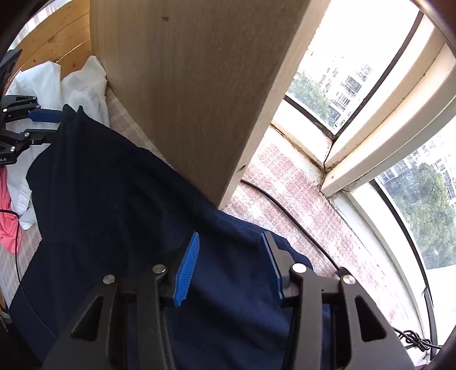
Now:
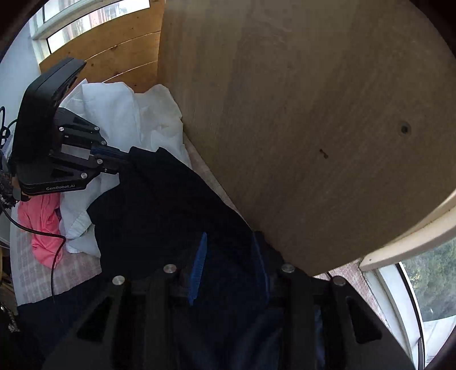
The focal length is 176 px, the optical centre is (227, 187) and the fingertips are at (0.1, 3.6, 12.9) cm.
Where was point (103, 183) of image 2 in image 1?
[35, 152]
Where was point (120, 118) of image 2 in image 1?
[44, 88]
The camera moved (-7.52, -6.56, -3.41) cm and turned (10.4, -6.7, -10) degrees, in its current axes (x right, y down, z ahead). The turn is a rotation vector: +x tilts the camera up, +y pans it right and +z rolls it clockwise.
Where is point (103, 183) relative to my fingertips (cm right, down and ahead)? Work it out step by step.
Match in image 1: (35, 152)
Lens distortion: too large to triangulate
Depth by eye ≈ 22.2 cm
Right of the camera ≈ -19.2 cm
Down from the camera ≈ -0.6 cm
Offset = (right, down, depth) − fingertips = (-19.2, -0.6, 22.2) − (0.1, 3.6, 12.9) = (-19.3, -4.2, 9.3) cm
Between the fingers? no
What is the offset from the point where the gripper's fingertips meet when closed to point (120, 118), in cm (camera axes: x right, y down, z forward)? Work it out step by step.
Match in image 1: (44, 88)
Lens distortion: too large to triangulate
Depth by eye ≈ 21.1 cm
Right of the camera ≈ -16.0 cm
Down from the camera ≈ -10.2 cm
Offset = (right, down, depth) − fingertips = (-16.0, -10.2, 21.1) − (0.1, 3.6, 12.9) = (-16.1, -13.8, 8.2) cm
Between the fingers? no
